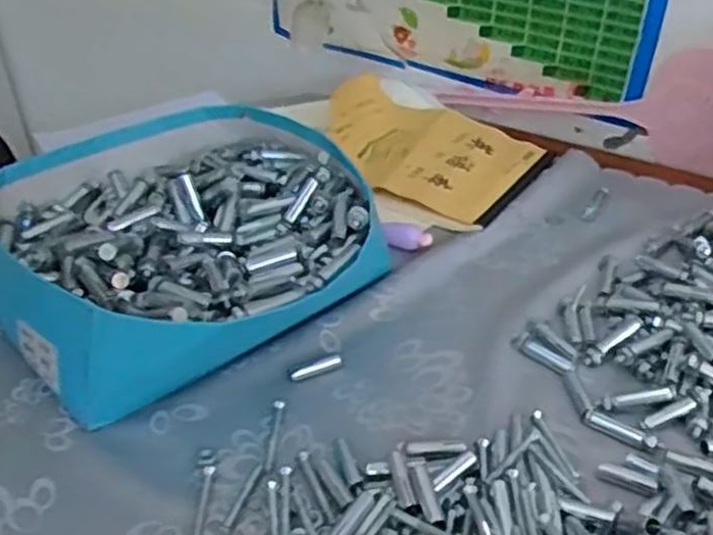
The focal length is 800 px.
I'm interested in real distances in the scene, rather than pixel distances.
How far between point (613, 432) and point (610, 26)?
467 mm

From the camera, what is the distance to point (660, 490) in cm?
49.6

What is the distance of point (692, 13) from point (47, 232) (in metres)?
0.627

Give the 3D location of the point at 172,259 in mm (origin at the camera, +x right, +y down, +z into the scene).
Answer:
(-136, -5, 608)

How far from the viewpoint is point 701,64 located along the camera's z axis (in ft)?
2.618

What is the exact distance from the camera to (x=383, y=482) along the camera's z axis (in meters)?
0.502

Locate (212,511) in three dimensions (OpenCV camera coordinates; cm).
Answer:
(-8.8, 15.0, 50.0)

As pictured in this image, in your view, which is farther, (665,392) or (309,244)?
(309,244)

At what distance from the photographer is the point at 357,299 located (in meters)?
0.664

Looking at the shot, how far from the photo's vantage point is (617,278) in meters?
0.676

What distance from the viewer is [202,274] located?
0.606m

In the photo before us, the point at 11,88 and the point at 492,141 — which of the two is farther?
the point at 11,88

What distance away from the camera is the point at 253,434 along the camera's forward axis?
1.801 feet

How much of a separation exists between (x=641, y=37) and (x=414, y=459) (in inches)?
20.99

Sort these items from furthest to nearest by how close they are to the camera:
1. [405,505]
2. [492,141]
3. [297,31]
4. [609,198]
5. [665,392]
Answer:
[297,31] > [492,141] > [609,198] > [665,392] > [405,505]

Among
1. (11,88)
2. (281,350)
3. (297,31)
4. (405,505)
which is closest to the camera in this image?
(405,505)

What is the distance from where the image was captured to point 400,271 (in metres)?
0.698

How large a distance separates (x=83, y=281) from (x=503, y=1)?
0.547 m

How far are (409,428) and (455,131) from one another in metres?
0.413

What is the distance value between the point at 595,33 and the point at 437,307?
14.90 inches

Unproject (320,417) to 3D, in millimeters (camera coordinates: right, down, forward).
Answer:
(-25, 104, 562)

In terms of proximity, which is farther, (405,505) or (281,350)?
(281,350)

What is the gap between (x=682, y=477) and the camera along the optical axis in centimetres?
49.5
